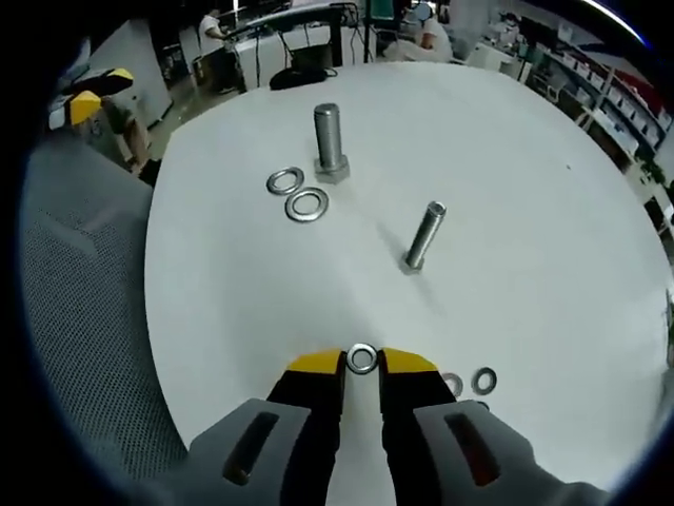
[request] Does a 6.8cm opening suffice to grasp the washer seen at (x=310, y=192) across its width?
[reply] Yes.
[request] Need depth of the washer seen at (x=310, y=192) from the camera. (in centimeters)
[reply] 18.6cm.
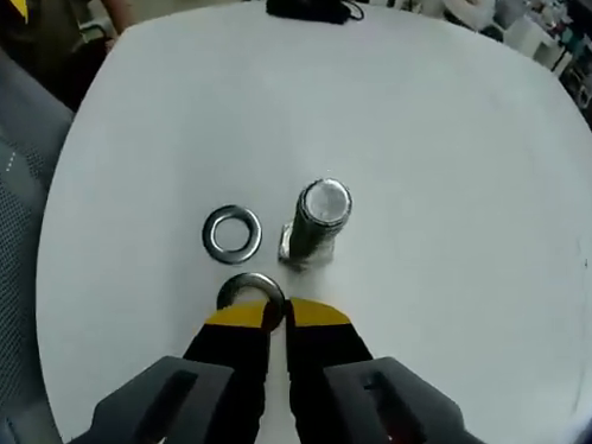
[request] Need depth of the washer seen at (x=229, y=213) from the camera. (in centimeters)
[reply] 15.6cm.
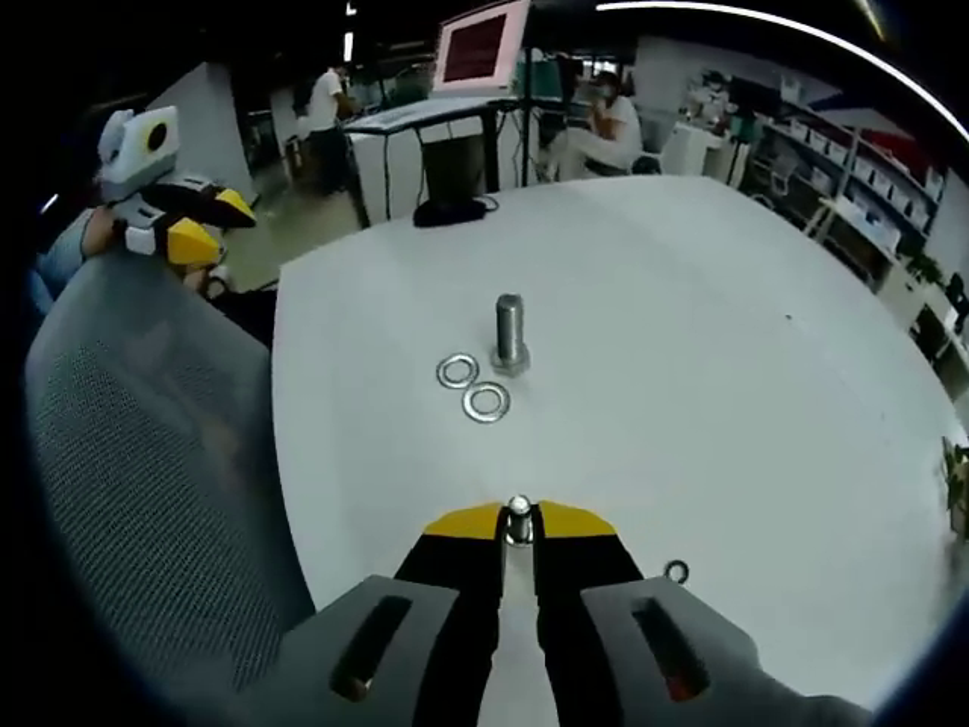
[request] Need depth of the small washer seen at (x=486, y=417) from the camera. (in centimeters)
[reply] 23.8cm.
